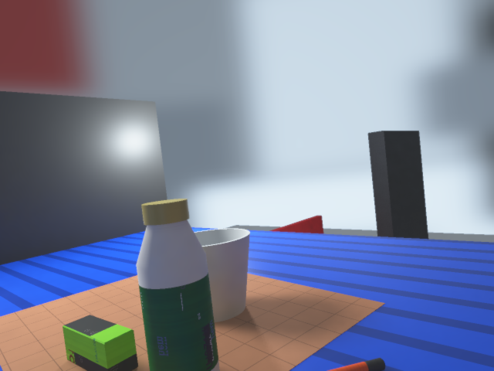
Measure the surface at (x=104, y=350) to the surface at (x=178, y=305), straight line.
roughly 8.2 cm
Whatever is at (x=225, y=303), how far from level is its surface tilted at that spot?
roughly 80°
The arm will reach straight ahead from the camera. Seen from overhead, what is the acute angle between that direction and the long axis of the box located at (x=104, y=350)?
roughly 51°
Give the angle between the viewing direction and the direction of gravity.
roughly 87°
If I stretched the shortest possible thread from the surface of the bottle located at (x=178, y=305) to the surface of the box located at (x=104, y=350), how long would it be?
roughly 2.9 cm
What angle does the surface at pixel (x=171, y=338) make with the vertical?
roughly 0°
